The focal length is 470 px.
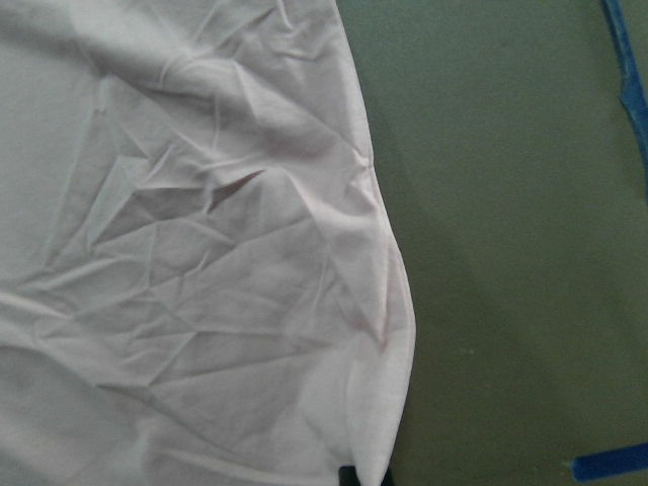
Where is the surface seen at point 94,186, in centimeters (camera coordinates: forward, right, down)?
(20.8, -10.2, -2.4)

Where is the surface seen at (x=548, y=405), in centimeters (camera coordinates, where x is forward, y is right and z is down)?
(19.0, 9.1, 6.7)

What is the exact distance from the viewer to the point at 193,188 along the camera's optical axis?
205 millimetres

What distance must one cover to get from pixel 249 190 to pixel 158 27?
8.4cm

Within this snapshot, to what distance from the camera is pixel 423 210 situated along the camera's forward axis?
196 millimetres

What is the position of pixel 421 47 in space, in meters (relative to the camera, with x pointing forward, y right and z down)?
(0.197, 0.041, -0.082)

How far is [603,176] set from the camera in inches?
7.46

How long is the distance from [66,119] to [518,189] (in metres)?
0.199

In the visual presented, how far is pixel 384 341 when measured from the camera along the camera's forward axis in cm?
19.0

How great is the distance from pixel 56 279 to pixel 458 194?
7.06 inches

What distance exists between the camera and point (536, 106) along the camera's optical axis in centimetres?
19.2

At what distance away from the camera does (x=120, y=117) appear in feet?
0.680

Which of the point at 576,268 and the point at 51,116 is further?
the point at 51,116

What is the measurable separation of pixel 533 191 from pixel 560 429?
97 millimetres

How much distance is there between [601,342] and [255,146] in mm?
164

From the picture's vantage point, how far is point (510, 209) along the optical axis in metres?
0.193

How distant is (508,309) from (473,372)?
30 millimetres

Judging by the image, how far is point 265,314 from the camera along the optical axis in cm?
20.1

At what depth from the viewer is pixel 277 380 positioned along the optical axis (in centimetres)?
20.0
